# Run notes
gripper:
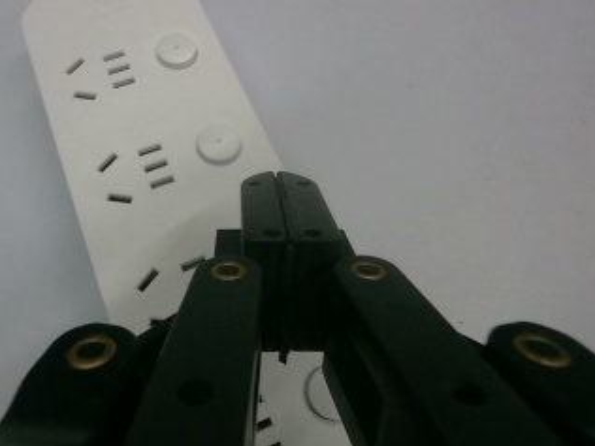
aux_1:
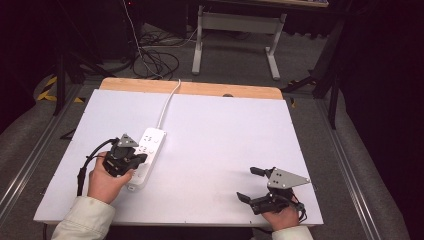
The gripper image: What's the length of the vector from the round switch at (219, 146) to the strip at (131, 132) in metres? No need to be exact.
0.03

